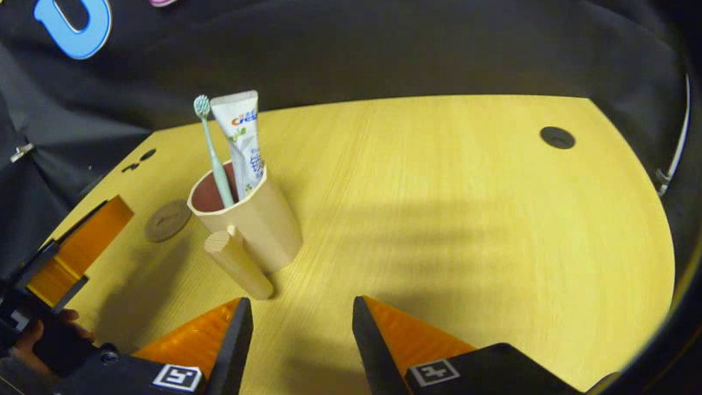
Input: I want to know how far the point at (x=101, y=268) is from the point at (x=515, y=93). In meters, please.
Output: 0.769
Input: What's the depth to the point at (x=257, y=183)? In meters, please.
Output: 0.218
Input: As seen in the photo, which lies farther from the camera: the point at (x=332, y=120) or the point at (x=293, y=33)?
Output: point at (x=332, y=120)
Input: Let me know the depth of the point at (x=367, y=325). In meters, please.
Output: 0.116
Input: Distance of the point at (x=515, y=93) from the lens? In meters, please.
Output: 0.404
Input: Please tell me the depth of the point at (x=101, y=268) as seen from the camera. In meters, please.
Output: 0.296
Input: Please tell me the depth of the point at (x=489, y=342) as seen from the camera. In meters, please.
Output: 0.162
